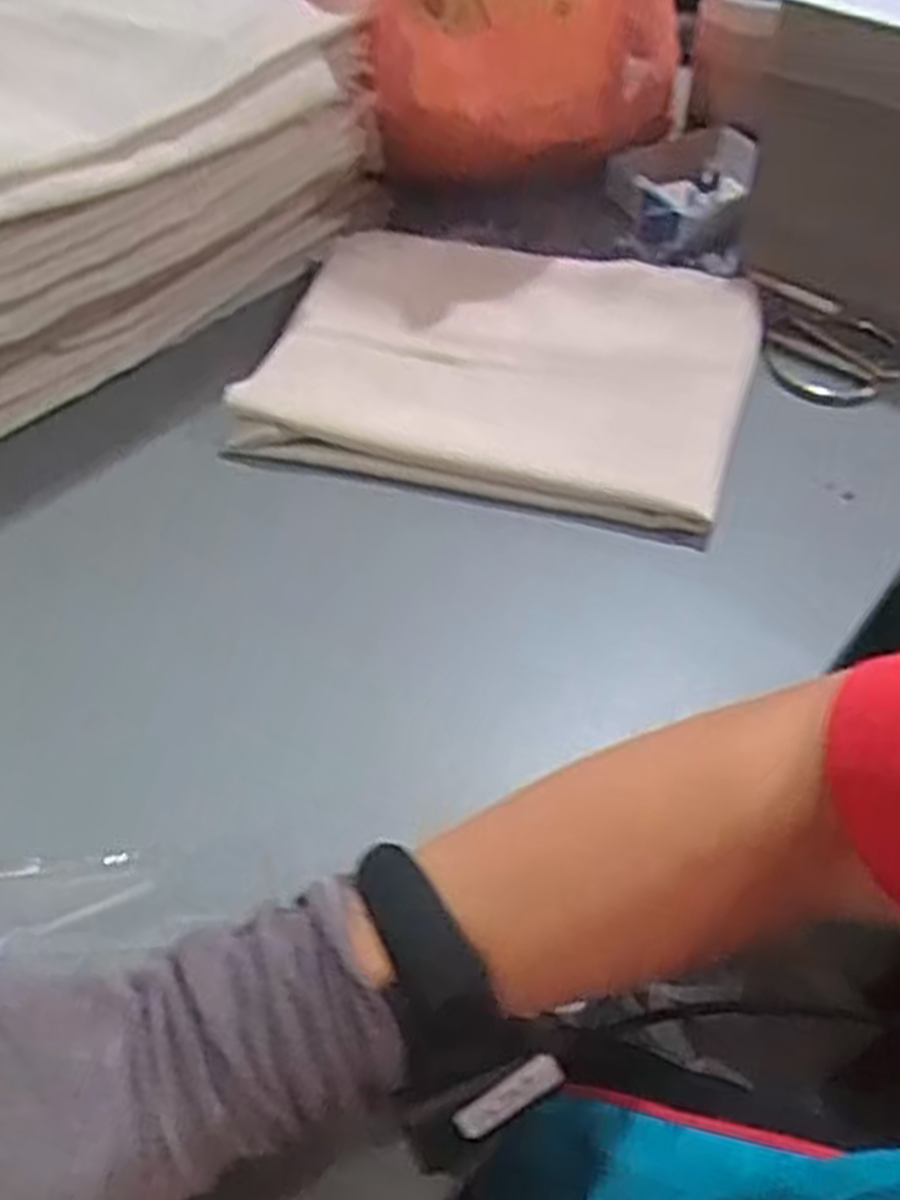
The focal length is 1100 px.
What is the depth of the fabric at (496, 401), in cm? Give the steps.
Endpoints: (226, 390), (725, 483)
Actual size ≈ 31.8 cm
Size in pixels = √((725 − 226)² + (483 − 390)²) = 508 px
Depth = focal length × actual size ÷ size in pixels = 1100 × 31.8 ÷ 508 = 68.9 cm
